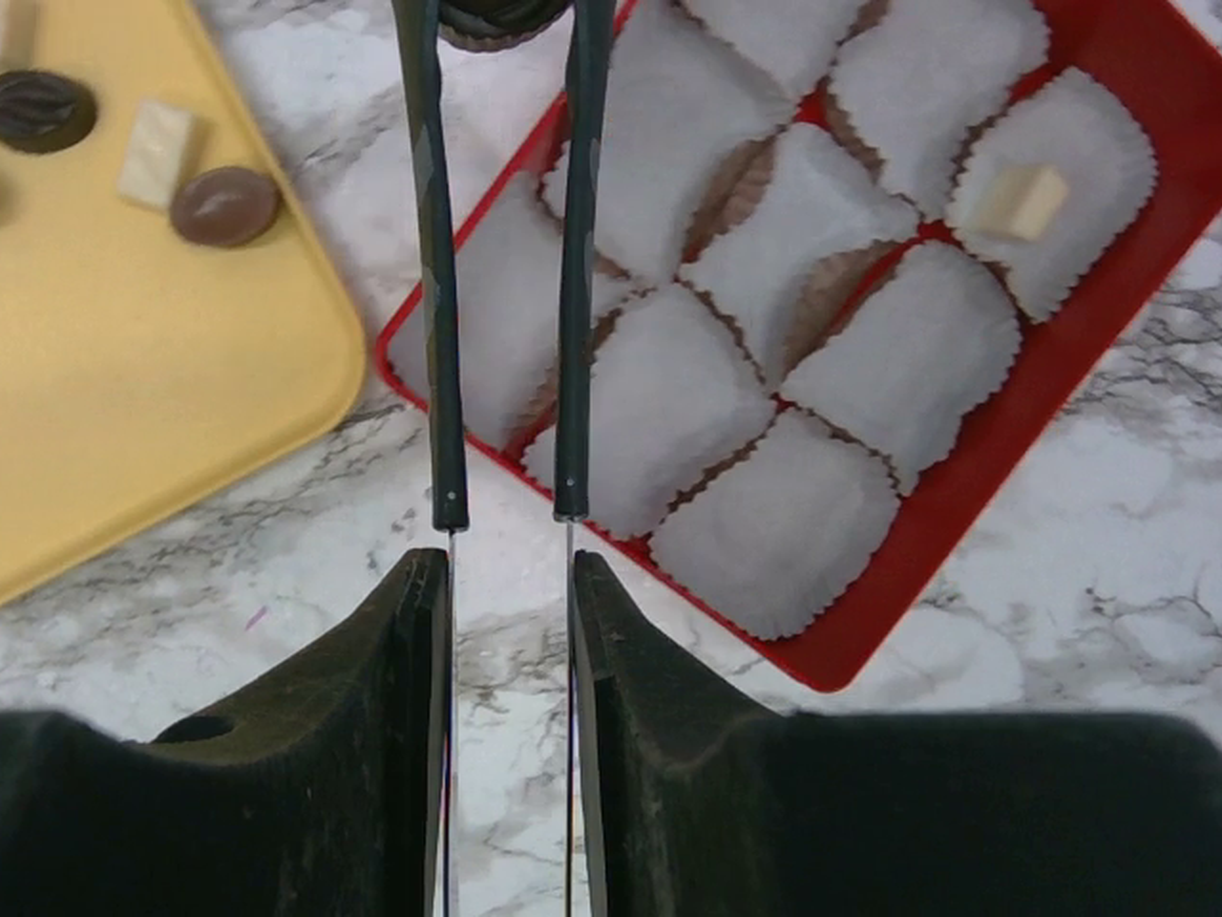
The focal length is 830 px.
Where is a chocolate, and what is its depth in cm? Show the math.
Pixel: (33, 106)
Edges: (36, 71), (36, 153)
Apparent size = 153 - 71 = 82 px
Actual size ~ 2.6 cm
Depth = focal length * actual size / apparent size = 830 * 2.6 / 82 = 26.3 cm
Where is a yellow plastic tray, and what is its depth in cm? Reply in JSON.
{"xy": [10, 381], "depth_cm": 29.5}
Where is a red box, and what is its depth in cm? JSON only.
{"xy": [1129, 39], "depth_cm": 28.1}
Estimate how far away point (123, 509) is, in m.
0.307
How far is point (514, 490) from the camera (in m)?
0.326
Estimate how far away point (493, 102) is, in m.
0.301
